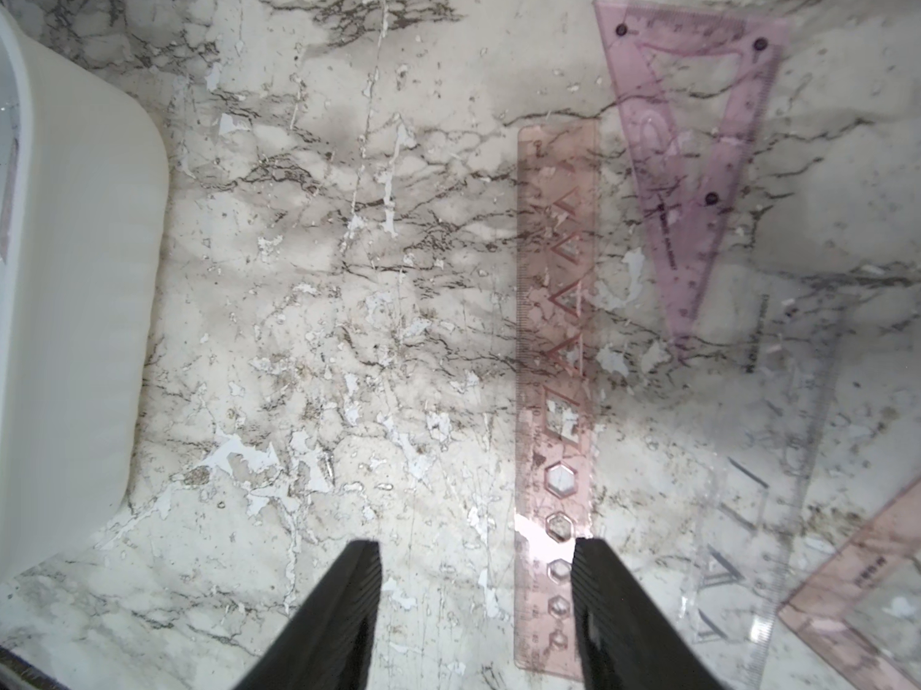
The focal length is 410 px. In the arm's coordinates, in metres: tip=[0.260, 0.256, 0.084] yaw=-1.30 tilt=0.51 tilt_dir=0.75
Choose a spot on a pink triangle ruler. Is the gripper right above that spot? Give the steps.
Pink triangle ruler: at (644, 30)
Going straight down, the gripper lands at: (514, 461)
Offset right in the image ≈ 0.047 m
Offset up in the image ≈ 0.155 m
Image right, in the arm's axes = (cos(yaw), sin(yaw)) = (cos(-1.30), sin(-1.30)) = (0.267, -0.964)
Image up, in the arm's axes = (-sin(yaw), cos(yaw)) = (0.964, 0.267)
Move = offset right · image right + offset up · image up = 0.047 · (0.267, -0.964) + 0.155 · (0.964, 0.267) = (0.162, -0.004) m
New position = tip + move = (0.260, 0.256) + (0.162, -0.004) = (0.422, 0.252) m
Distance to move = √(0.162² + (-0.004)²) = 0.162 m
Lined up (within 0.02 m)? 0.162 ≥ 0.02, so no
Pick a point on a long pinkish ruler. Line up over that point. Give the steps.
Long pinkish ruler: at (558, 150)
Going straight down, the gripper lands at: (514, 461)
Offset right in the image ≈ 0.017 m
Offset up in the image ≈ 0.117 m
Image right, in the arm's axes = (cos(yaw), sin(yaw)) = (cos(-1.30), sin(-1.30)) = (0.267, -0.964)
Image up, in the arm's axes = (-sin(yaw), cos(yaw)) = (0.964, 0.267)
Move = offset right · image right + offset up · image up = 0.017 · (0.267, -0.964) + 0.117 · (0.964, 0.267) = (0.117, 0.015) m
New position = tip + move = (0.260, 0.256) + (0.117, 0.015) = (0.377, 0.271) m
Distance to move = √(0.117² + 0.015²) = 0.118 m
Lined up to begin with (within 0.02 m)? 0.118 ≥ 0.02, so no
